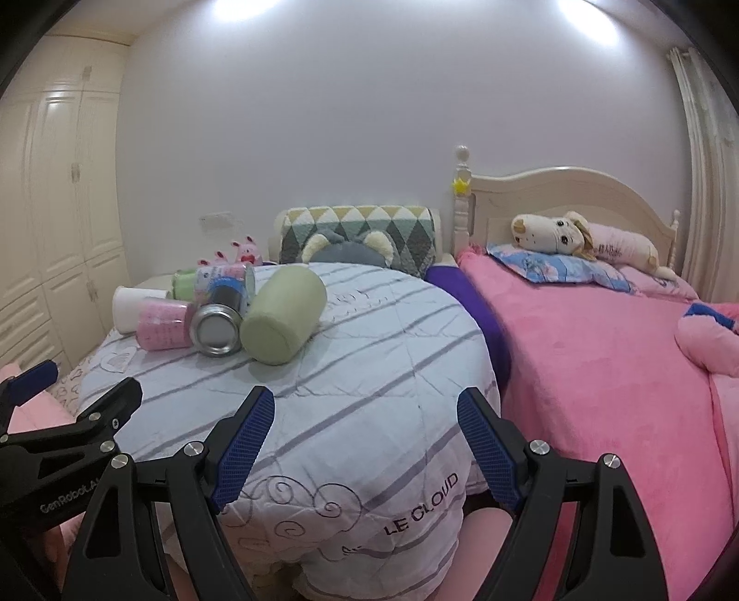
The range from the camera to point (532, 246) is 1008 mm.
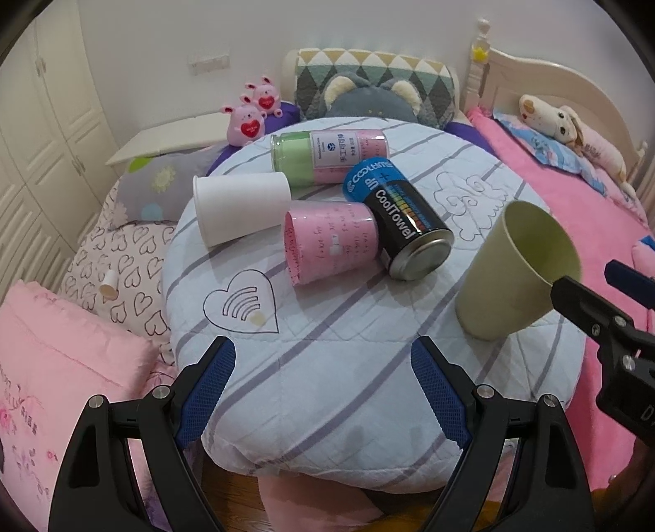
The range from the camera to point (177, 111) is 1114 mm.
